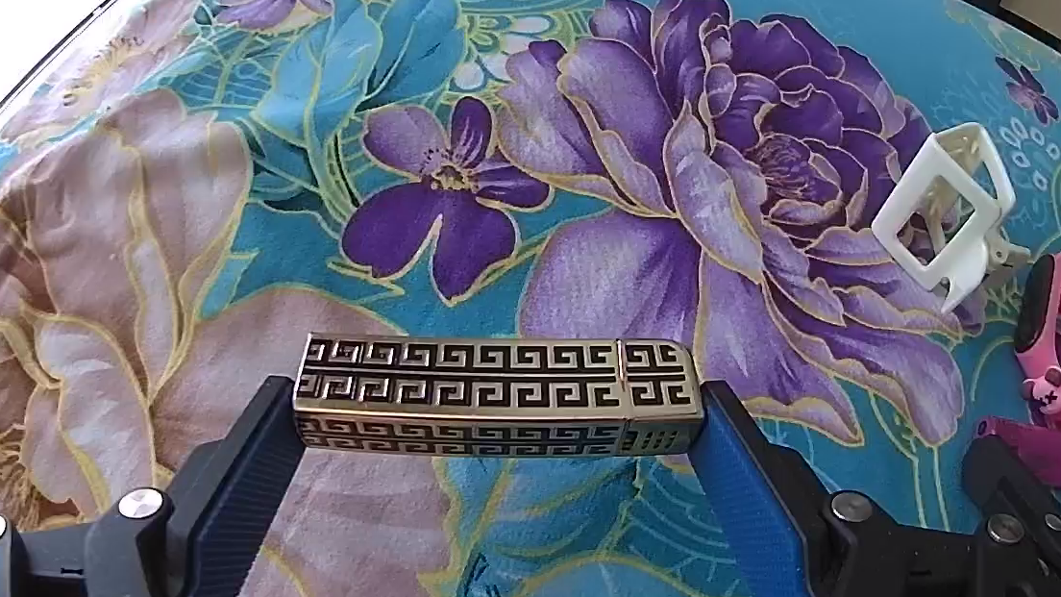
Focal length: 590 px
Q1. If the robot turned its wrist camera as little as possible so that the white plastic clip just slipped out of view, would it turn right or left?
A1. left

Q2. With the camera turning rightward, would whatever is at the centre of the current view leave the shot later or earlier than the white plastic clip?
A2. earlier

